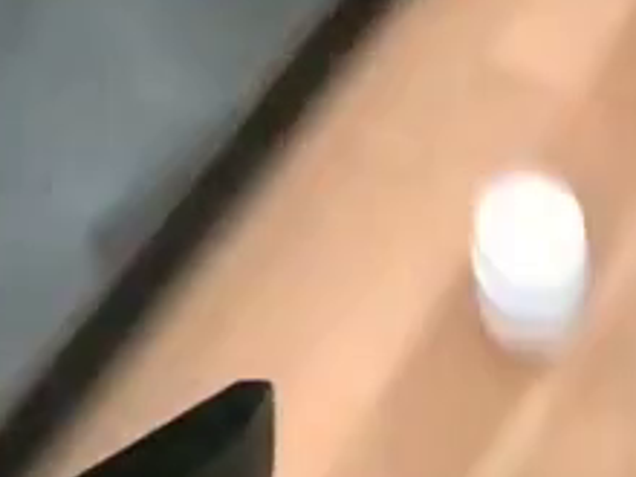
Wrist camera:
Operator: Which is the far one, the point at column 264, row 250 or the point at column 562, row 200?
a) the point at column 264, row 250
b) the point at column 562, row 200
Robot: a) the point at column 264, row 250
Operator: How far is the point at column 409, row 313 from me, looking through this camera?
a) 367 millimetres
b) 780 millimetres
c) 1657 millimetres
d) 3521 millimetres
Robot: a) 367 millimetres
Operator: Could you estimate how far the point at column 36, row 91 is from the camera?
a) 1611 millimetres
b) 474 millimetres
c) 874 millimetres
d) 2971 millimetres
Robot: a) 1611 millimetres
